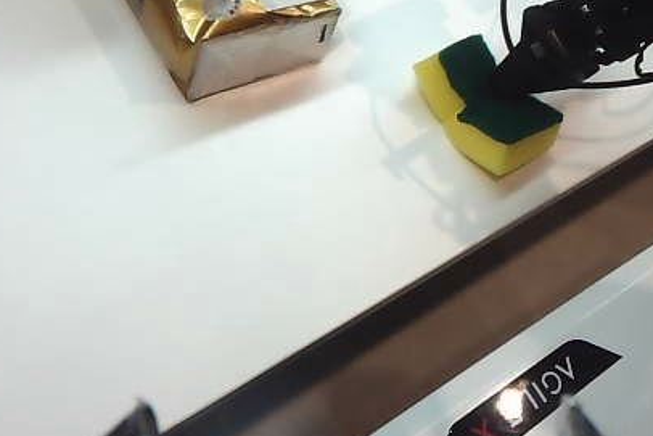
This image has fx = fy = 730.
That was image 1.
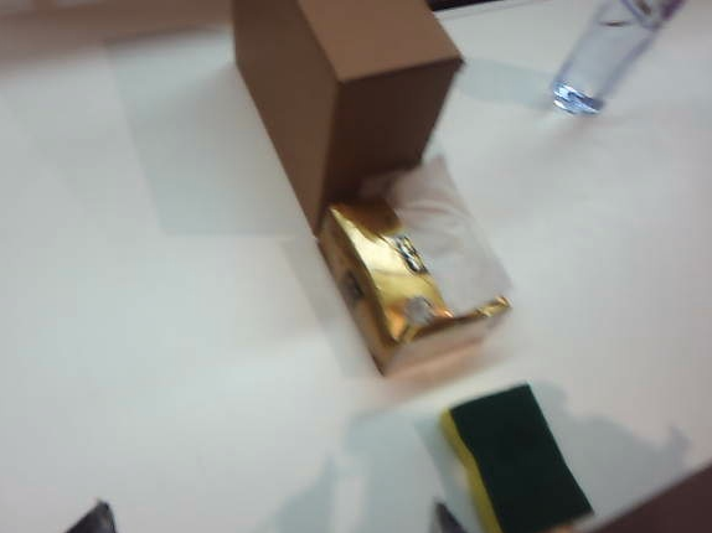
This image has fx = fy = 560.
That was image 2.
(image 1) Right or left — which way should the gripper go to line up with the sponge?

right

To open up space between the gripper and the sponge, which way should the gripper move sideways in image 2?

left

